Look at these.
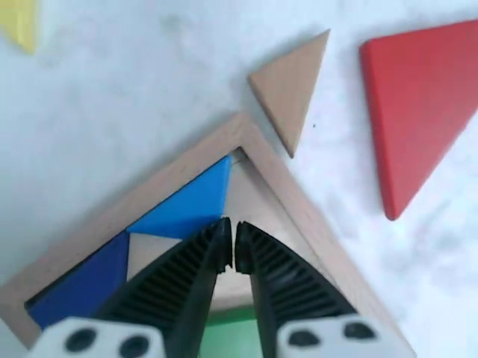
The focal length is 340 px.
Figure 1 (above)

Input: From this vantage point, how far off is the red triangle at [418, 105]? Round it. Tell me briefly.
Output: Depth: 12 centimetres.
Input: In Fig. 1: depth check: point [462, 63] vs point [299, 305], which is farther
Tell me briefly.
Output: Point [462, 63], by depth.
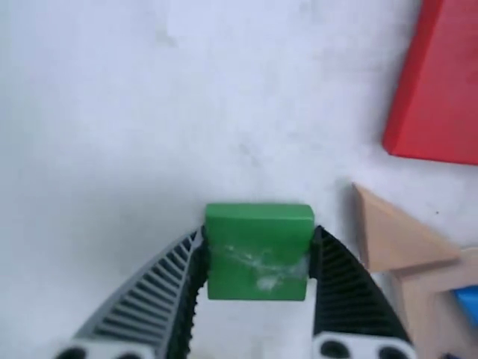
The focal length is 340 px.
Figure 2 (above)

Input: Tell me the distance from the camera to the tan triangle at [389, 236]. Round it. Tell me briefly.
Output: 11 centimetres.
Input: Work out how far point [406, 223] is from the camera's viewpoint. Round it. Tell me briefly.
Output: Looks like 11 centimetres.
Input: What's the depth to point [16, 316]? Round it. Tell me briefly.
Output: That's 14 centimetres.
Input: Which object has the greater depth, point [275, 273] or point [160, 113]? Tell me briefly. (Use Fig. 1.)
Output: Point [160, 113], by depth.
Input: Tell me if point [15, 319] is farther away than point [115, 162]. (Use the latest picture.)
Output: Yes
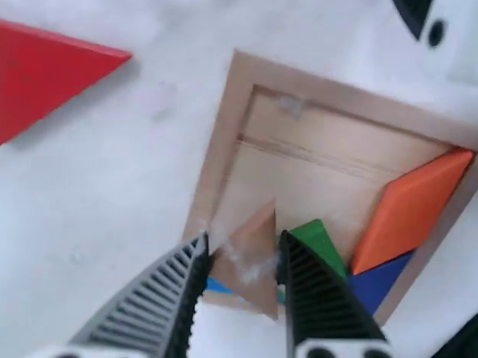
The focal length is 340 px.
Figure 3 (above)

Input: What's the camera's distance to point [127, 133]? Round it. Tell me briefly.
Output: 15 centimetres from the camera.
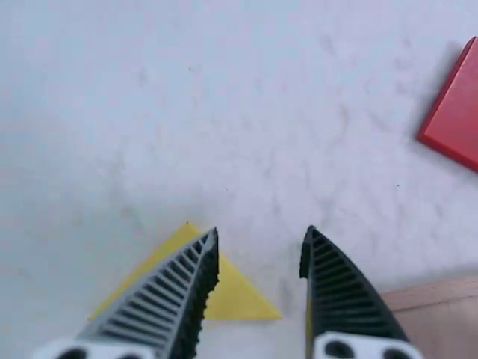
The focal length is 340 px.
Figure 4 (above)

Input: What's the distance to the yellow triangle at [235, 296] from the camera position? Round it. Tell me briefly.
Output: Maybe 17 centimetres.
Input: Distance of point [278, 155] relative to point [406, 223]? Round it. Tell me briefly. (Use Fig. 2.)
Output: They're about 5 centimetres apart.
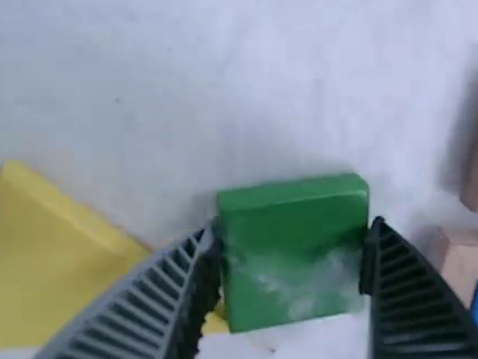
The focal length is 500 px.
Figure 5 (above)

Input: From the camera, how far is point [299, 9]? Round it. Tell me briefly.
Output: It's roughly 11 centimetres from the lens.
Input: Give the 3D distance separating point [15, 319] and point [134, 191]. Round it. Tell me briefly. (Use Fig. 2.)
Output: Looks like 8 centimetres.
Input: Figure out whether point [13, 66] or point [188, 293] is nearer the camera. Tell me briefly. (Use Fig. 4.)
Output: Pretty sure it's point [188, 293].
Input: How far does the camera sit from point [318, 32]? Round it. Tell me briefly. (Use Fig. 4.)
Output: Maybe 20 centimetres.
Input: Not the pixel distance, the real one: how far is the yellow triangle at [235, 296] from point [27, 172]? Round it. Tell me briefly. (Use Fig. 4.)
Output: Just about 13 centimetres.
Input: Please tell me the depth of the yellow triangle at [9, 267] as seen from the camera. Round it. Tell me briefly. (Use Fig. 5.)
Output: 12 centimetres or so.
